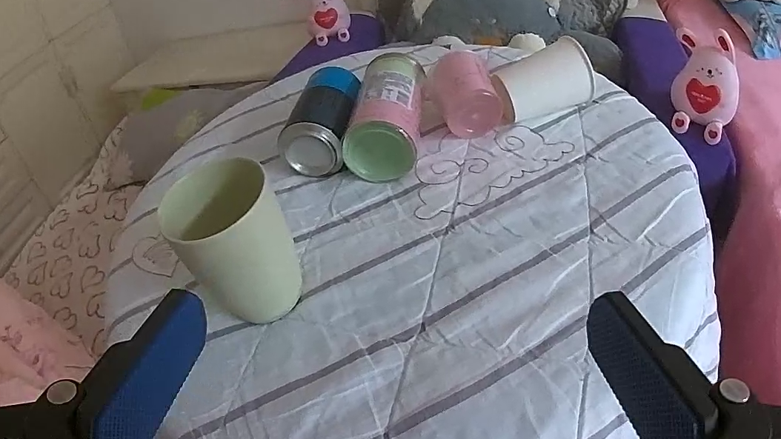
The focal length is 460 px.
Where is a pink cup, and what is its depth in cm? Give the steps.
Pixel: (462, 84)
Edge pixels: (448, 54), (484, 133)
Size in pixels = sqrt((484 - 448)^2 + (133 - 54)^2) = 87 px
Real size: about 8.6 cm
Depth = focal length * real size / size in pixels = 460 * 8.6 / 87 = 45.5 cm
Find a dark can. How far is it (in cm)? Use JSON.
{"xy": [310, 141], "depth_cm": 41.0}
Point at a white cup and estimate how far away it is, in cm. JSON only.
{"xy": [548, 81], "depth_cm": 41.7}
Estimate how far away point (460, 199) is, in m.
0.374
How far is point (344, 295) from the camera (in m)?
0.316
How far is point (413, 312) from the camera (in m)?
0.294
